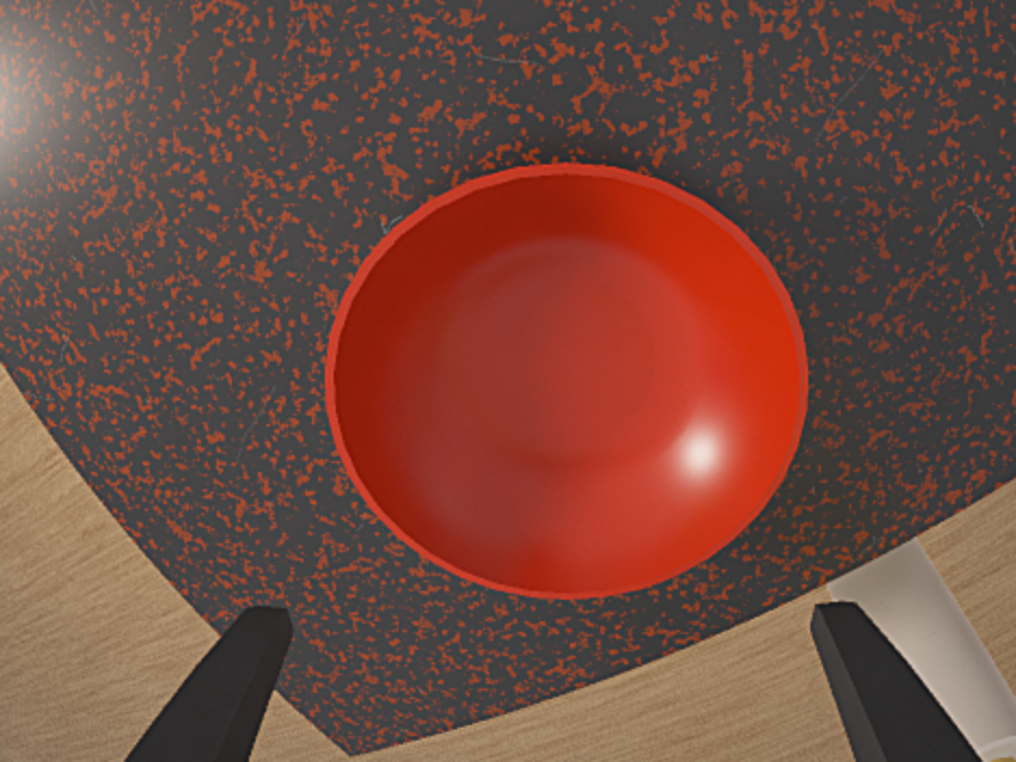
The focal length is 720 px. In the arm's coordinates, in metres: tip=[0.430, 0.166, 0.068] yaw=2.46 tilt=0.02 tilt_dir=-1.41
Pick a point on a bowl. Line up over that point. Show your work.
Bowl: at (566, 382)
Going straight down, the gripper lands at: (559, 340)
Error right in the picture ~ 0.002 m
Error up in the picture ~ -0.017 m
Picture right, in the arm's axes = (cos(yaw), sin(yaw)) = (cos(2.46), sin(2.46)) = (-0.777, 0.630)
Picture up, in the arm's axes = (-sin(yaw), cos(yaw)) = (-0.630, -0.777)
Move = error right * picture right + error up * picture up = 0.002 * (-0.777, 0.630) + (-0.017) * (-0.630, -0.777) = (0.009, 0.014) m
Target = tip + move = (0.430, 0.166) + (0.009, 0.014) = (0.439, 0.180) m
Distance to move = sqrt(0.009**2 + 0.014**2) = 0.017 m
Already lined up (within 0.02 m)? 0.017 < 0.02, so yes
